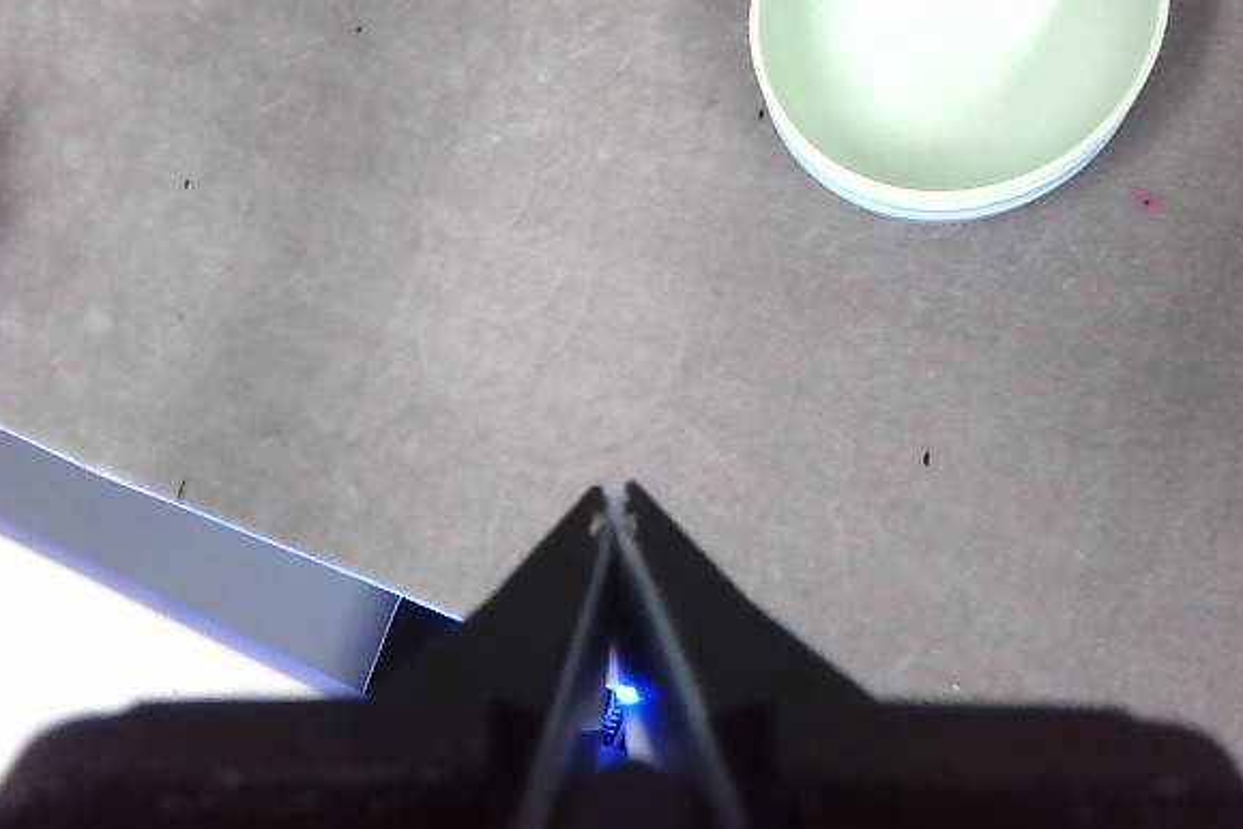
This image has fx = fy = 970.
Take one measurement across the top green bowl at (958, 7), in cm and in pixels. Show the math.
True size: about 14.2 cm
Edges: (750, 17), (1168, 17)
Size in the image = 1168 - 750 = 418 px
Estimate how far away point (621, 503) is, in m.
0.126
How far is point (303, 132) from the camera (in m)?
0.494
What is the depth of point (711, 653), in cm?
8.7
